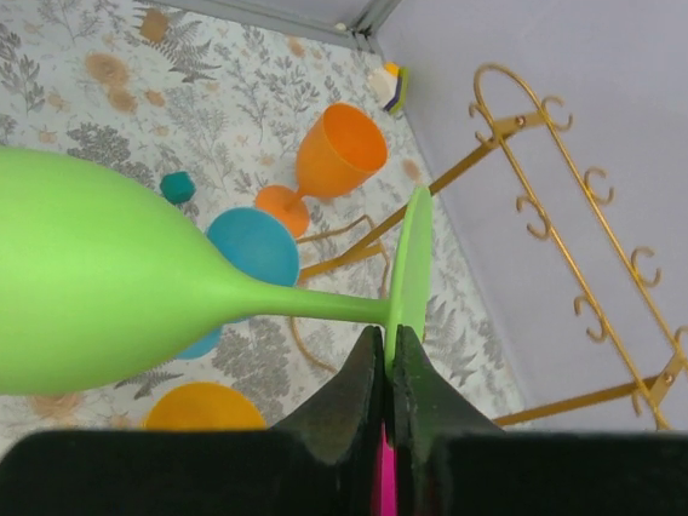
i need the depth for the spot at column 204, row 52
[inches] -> 28.1 in
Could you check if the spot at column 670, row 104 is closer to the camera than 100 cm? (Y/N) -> Y
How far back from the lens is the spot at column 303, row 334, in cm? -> 61.1 cm
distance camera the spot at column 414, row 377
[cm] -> 10.1 cm
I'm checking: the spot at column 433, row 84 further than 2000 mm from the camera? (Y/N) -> N
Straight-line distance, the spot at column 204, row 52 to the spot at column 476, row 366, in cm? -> 57.3 cm
